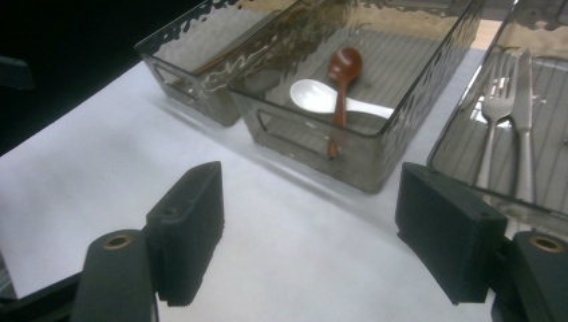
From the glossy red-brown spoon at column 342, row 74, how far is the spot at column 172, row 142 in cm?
Straight line: 22.1 centimetres.
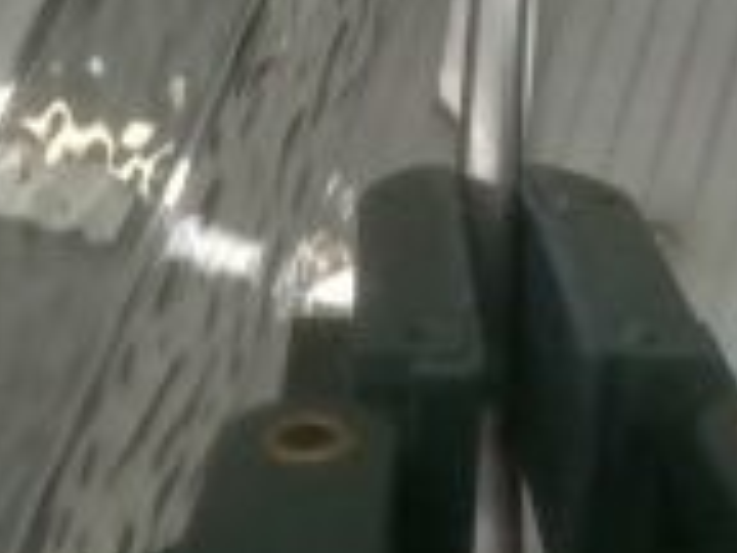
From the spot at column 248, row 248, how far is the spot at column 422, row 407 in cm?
Straight line: 18.0 centimetres.
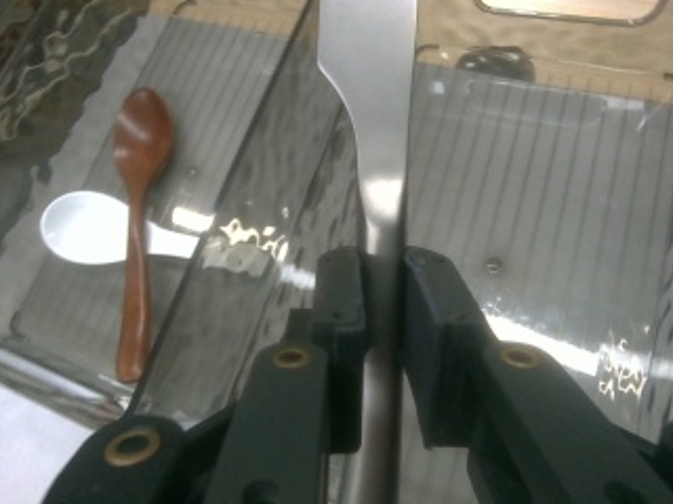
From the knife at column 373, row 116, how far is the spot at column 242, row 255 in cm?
Straight line: 13.1 centimetres.
